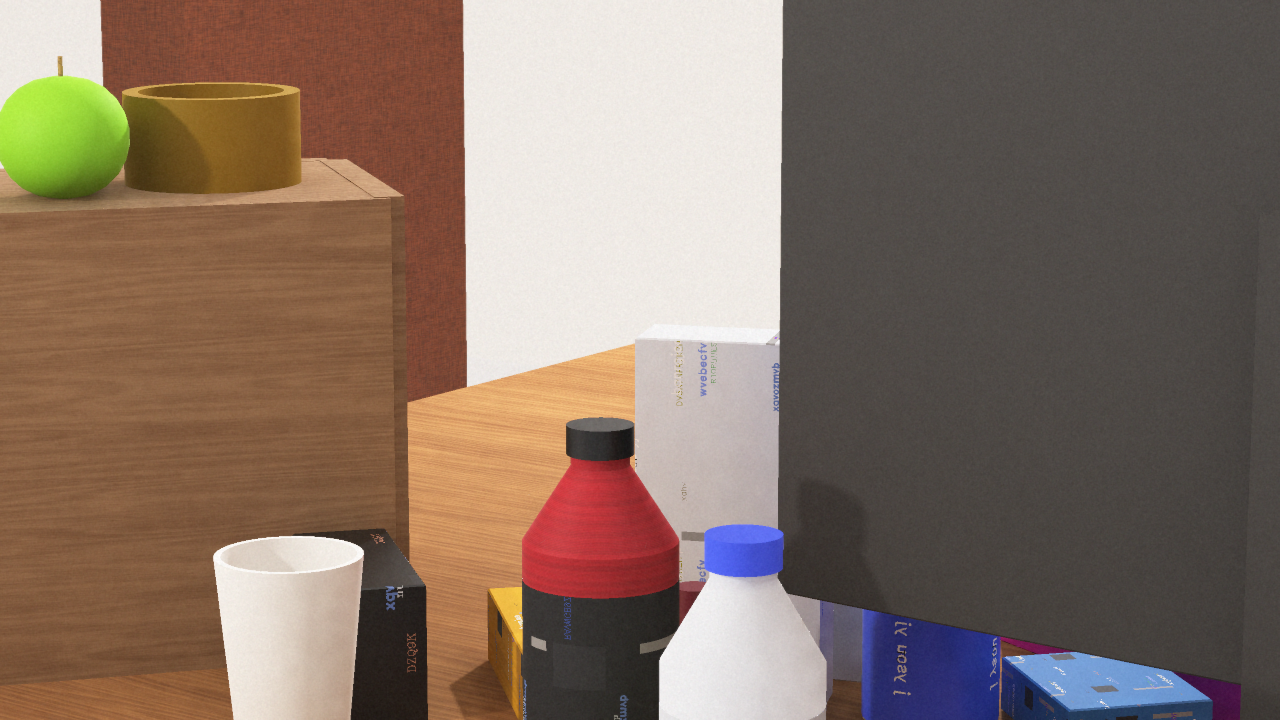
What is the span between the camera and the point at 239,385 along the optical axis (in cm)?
151.9

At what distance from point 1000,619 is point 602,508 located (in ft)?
0.596

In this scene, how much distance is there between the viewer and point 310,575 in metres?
1.321

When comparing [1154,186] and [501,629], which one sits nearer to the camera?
[1154,186]

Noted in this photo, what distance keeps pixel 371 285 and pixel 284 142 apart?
3.69 inches

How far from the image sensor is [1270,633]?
47.47 inches

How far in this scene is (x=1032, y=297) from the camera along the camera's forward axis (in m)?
1.282

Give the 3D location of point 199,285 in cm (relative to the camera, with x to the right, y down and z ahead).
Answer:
(-22.0, -3.7, 150.4)

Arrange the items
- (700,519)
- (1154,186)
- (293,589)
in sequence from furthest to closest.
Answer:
(700,519), (293,589), (1154,186)

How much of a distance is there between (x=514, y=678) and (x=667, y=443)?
137 mm

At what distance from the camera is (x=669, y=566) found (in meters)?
1.308

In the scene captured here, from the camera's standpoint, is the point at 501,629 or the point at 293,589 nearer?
the point at 293,589

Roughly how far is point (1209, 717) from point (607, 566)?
31.1 cm

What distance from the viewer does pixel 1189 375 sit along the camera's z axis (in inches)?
48.86

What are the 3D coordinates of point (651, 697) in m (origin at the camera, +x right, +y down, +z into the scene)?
(0.005, 0.147, 1.309)

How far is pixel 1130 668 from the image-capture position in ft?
4.755

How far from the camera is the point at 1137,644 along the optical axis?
4.185 ft

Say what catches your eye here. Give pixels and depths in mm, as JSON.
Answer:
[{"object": "bottle", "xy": [597, 586], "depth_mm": 1291}]
